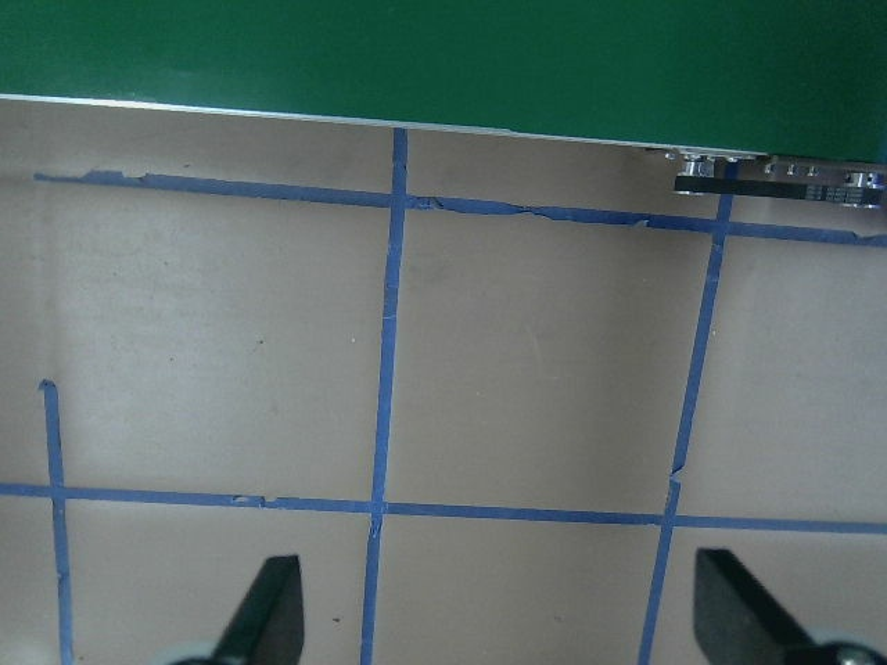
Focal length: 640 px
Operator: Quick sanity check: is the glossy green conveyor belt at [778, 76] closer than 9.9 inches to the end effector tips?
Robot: no
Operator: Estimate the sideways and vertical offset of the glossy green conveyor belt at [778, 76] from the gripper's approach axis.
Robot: 7.3 inches right and 7.5 inches up
